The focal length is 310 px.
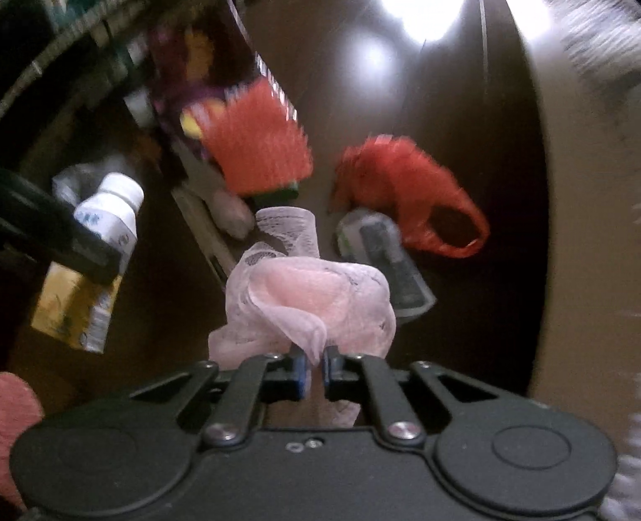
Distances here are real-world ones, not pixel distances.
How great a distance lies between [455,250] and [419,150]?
16.3 cm

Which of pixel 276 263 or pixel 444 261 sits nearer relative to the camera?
pixel 276 263

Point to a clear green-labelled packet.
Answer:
(383, 256)

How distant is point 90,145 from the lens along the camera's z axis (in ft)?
0.92

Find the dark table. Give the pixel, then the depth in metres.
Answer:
(466, 111), 0.483 metres

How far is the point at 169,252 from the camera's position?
341mm

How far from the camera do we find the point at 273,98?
0.869 ft

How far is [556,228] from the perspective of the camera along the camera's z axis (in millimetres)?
218

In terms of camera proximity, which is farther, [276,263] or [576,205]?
[576,205]

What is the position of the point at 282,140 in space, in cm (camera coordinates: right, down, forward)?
(-3.6, -11.6, 28.3)

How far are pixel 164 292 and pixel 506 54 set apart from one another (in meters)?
0.94

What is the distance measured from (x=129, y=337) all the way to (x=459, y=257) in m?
0.43

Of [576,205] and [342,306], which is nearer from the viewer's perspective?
[342,306]

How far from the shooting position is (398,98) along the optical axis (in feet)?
1.51

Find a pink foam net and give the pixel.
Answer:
(308, 294)

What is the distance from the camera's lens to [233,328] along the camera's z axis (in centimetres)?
14.1

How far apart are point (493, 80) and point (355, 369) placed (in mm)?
730

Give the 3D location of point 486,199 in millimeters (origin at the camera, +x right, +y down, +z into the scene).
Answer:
(258, -95, 429)

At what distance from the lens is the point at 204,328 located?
12.84 inches

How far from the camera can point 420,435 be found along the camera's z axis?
5.4 cm
